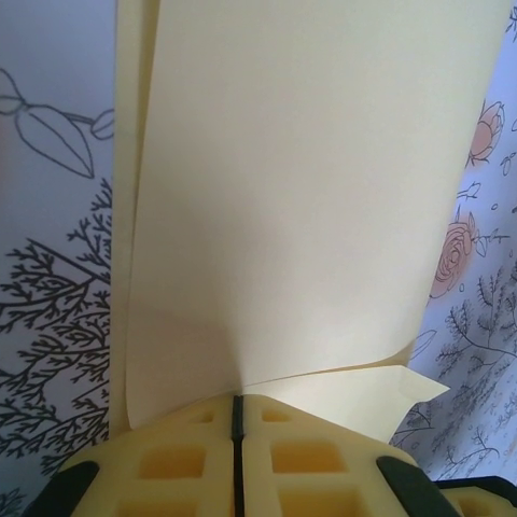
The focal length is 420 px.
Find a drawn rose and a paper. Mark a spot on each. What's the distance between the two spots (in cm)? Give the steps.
Drawn rose: at (458, 247), depth ≈ 13.7 cm
Paper: at (309, 131), depth ≈ 8.1 cm
Difference across the image ≈ 6.3 cm
Depth difference = 13.7 - 8.1 = 5.6 cm
Total distance = √(difference across the image² + depth difference²) = √(6.3² + 5.6²) = 8.4 cm
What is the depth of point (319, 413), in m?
0.12
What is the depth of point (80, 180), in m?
0.06
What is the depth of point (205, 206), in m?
0.07
